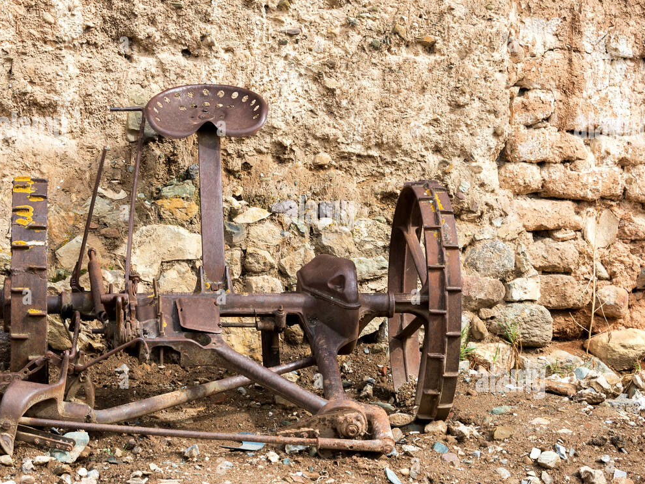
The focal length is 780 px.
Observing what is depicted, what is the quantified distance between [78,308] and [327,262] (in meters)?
1.04

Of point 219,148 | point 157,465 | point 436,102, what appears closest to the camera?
point 157,465

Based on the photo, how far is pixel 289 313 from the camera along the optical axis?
3.29m

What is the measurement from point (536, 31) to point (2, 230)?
120 inches

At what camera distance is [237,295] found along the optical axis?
10.7 ft

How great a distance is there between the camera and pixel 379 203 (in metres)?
4.24

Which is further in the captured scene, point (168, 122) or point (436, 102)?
point (436, 102)

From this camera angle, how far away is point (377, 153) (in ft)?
13.7

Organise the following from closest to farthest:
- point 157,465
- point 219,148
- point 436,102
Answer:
point 157,465 → point 219,148 → point 436,102

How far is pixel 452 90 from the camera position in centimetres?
423

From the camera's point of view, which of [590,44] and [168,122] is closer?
[168,122]

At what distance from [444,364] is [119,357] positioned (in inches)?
65.4

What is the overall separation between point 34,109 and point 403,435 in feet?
7.61

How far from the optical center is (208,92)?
3634 millimetres

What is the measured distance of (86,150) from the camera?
151 inches

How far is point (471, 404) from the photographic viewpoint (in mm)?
3603

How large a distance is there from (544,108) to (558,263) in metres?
0.89

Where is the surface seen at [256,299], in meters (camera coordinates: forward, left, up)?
(3.26, 0.28, -0.24)

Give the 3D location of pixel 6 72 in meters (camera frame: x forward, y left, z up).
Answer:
(3.71, 1.51, 0.81)

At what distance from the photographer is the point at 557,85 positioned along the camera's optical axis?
445 cm

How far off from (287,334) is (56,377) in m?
1.29

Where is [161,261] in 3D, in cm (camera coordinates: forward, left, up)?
(391, 81, -10)

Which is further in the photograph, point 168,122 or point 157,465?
point 168,122
